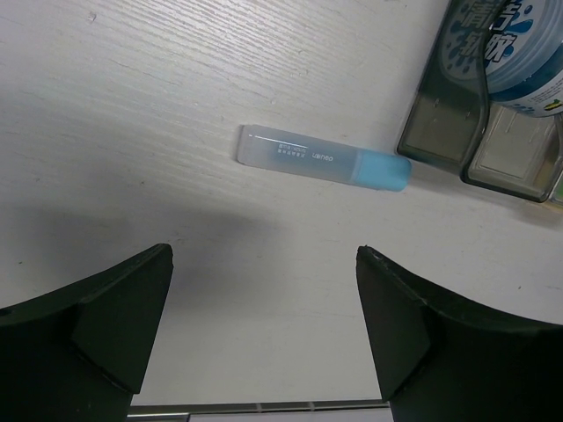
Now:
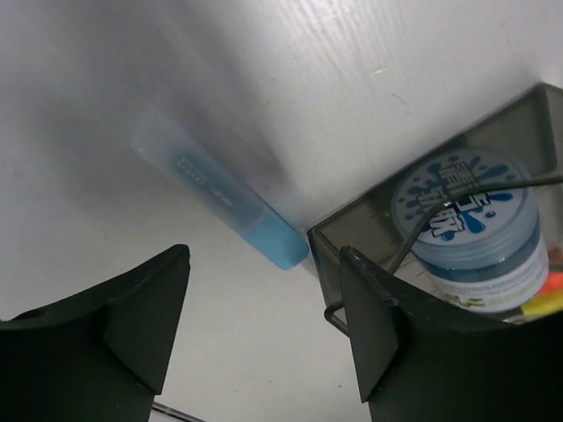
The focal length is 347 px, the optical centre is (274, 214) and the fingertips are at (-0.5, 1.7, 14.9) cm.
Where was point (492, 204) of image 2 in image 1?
[523, 3]
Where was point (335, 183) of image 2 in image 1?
[390, 96]
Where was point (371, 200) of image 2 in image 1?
[426, 91]
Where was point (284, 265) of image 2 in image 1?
[398, 184]
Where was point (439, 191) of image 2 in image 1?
[473, 35]
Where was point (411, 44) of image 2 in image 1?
out of view
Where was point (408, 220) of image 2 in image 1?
[467, 71]
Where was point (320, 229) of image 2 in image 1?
[405, 142]
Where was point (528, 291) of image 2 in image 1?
out of view
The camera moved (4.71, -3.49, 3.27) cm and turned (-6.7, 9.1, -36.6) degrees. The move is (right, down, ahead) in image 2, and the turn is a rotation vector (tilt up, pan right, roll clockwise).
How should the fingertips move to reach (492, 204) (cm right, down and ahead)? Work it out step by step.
Match in image 1: (523, 3)
Lens distortion: small
Corrected for the turn = (523, 3) rotated by (6.7, -9.1, 36.6) degrees = (539, 142)
Disparity in y = 142 − 204 = -62 px
Pixels from centre = 142 − 214 = -72 px
Depth = (focal length × move down − pixels from centre × move ahead) ÷ disparity = (347 × (-3.49) − (-72) × 3.27) ÷ (-62) = (-1211.03 − (-235.44)) ÷ (-62) = -975.59 ÷ (-62) = 15.7 cm
Right of the camera = (x − centre x) × depth ÷ focal length = (492 − 274) × 15.7 ÷ 347 = 9.9 cm
Down from the camera = (y − centre y) × depth ÷ focal length = (204 − 214) × 15.7 ÷ 347 = -0.5 cm
From the fingertips = (right, down, depth) − fingertips = (9.9, -0.5, 15.7) − (-0.5, 1.7, 14.9) = (10.4, -2.2, 0.8) cm
Would the fingertips close on that exact spot? no
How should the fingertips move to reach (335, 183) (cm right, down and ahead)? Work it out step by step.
Match in image 1: (390, 96)
Lens distortion: small
Corrected for the turn = (390, 96) rotated by (6.7, -9.1, 36.6) degrees = (395, 135)
Disparity in x = 395 − 335 = 60 px
Pixels from centre = 395 − 274 = 121 px
Depth = (focal length × move right − pixels from centre × move ahead) ÷ disparity = (347 × 4.71 − 121 × 3.27) ÷ 60 = (1634.37 − 395.67) ÷ 60 = 1238.7 ÷ 60 = 20.6 cm
Right of the camera = (x − centre x) × depth ÷ focal length = (335 − 274) × 20.6 ÷ 347 = 3.6 cm
Down from the camera = (y − centre y) × depth ÷ focal length = (183 − 214) × 20.6 ÷ 347 = -1.8 cm
From the fingertips = (right, down, depth) − fingertips = (3.6, -1.8, 20.6) − (-0.5, 1.7, 14.9) = (4.1, -3.5, 5.7) cm
Would the fingertips close on that exact spot? no
